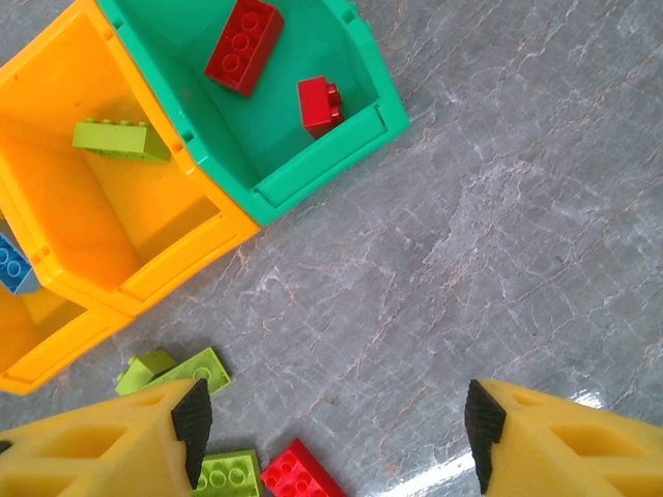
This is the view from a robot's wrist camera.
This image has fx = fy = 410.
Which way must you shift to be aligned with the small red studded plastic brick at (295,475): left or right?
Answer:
left
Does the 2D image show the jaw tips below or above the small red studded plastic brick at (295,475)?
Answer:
above
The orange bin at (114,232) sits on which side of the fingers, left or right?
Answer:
left
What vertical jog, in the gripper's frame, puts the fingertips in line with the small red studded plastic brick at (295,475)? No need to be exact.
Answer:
down 0.20 m
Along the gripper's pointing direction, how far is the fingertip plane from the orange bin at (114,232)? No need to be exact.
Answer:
0.22 m
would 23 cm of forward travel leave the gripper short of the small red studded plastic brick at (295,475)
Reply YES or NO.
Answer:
NO
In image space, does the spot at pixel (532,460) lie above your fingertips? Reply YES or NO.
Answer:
NO
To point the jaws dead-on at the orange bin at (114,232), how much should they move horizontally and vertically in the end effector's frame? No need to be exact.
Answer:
left 0.18 m, down 0.06 m
